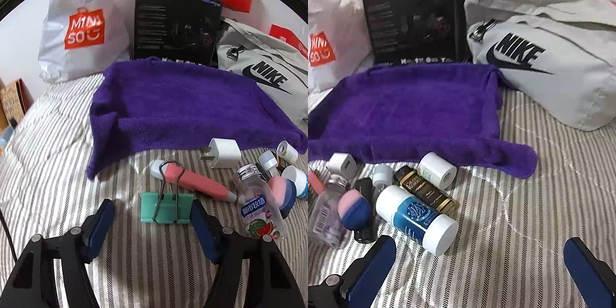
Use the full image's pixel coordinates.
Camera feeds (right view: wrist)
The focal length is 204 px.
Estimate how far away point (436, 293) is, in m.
0.155
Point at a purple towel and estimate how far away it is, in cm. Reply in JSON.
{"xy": [409, 114], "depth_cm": 29.2}
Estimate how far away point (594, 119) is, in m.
0.256
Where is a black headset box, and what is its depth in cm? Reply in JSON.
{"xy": [413, 18], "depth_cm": 30.7}
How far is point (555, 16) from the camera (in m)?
0.219
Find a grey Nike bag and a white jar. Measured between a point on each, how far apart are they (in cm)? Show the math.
Grey Nike bag: pixel (574, 74), depth ≈ 21.8 cm
White jar: pixel (437, 168), depth ≈ 20.3 cm
Gap in the image plane ≈ 20.9 cm
Depth gap = 21.8 - 20.3 = 1.5 cm
Straight-line distance = sqrt(gap in the image plane^2 + depth gap^2) = sqrt(20.9^2 + 1.5^2) = 21.0 cm
